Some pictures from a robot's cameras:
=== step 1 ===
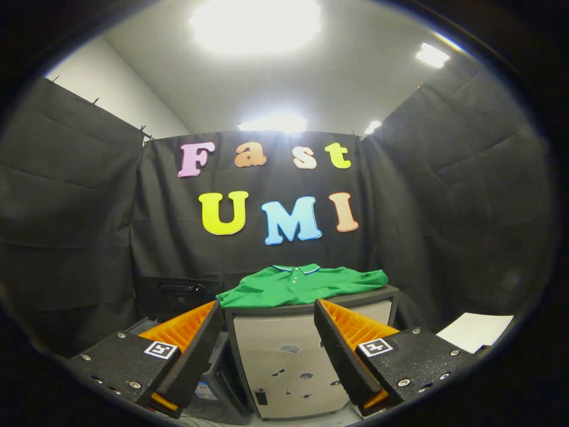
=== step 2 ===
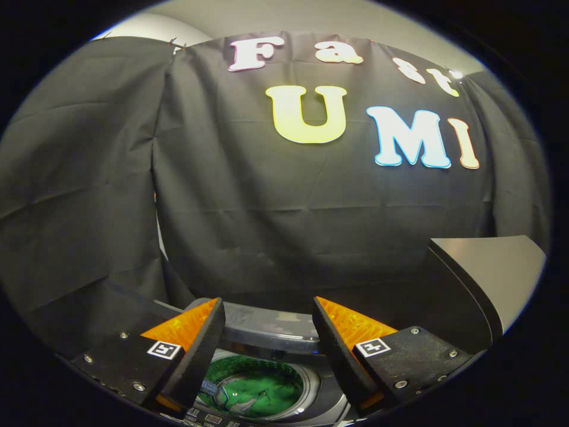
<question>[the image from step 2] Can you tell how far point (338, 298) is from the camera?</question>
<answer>75 cm</answer>
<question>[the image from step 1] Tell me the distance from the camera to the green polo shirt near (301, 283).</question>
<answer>48 cm</answer>
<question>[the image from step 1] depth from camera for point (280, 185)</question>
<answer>128 cm</answer>
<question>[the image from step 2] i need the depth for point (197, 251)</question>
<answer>67 cm</answer>
